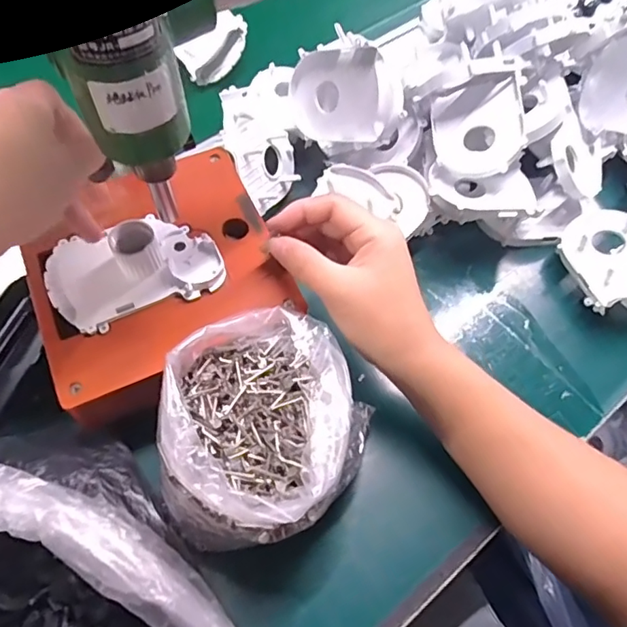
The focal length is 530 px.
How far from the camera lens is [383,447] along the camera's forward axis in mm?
364

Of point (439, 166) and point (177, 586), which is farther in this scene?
point (439, 166)

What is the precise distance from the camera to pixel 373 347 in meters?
0.301

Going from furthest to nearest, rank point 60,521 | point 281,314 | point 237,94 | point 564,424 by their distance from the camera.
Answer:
point 237,94 → point 564,424 → point 281,314 → point 60,521

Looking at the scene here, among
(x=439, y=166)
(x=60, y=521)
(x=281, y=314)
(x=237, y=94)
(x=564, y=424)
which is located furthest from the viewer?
(x=237, y=94)

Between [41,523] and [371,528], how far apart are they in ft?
0.624

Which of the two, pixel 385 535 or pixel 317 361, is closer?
pixel 317 361

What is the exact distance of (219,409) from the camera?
28.3cm

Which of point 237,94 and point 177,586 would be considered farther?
point 237,94

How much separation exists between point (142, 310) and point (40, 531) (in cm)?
12.9

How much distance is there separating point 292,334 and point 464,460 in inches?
5.10

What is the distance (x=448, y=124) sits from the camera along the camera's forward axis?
0.405 metres

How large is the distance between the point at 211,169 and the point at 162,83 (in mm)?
155

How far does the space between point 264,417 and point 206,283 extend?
9.5 cm

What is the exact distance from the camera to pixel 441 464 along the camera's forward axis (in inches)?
14.03

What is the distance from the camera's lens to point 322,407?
27.3 centimetres

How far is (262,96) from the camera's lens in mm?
440

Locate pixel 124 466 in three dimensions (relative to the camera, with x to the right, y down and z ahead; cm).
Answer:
(-11.1, 8.9, 31.1)

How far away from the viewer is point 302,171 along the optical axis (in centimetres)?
45.3

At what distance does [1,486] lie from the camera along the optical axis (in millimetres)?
265

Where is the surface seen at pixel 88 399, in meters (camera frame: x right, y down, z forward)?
(-0.127, 0.048, 0.299)

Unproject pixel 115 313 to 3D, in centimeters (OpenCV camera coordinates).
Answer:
(-11.8, 0.0, 31.8)

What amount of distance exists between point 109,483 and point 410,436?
0.638ft
